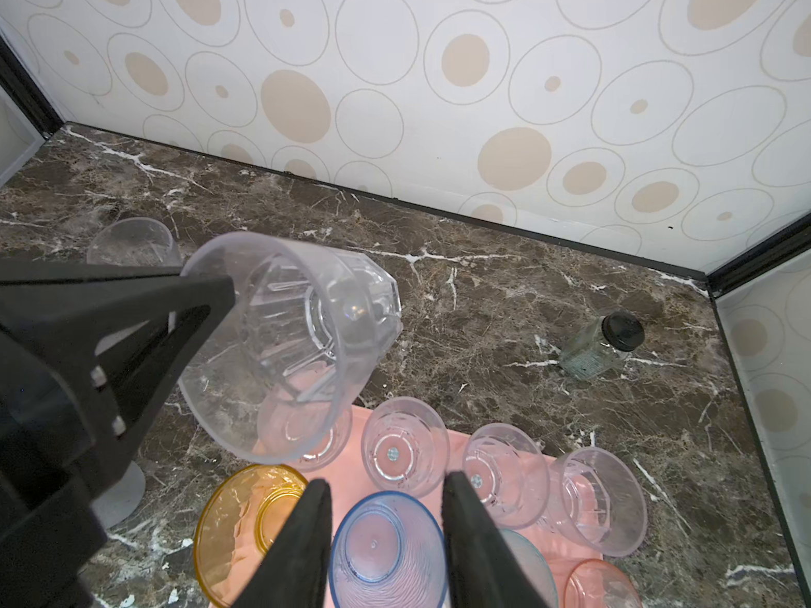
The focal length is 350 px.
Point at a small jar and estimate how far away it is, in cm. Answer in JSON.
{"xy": [611, 337], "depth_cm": 39.6}
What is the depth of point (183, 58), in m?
0.488
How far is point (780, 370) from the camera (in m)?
0.519
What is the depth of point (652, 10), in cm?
35.8
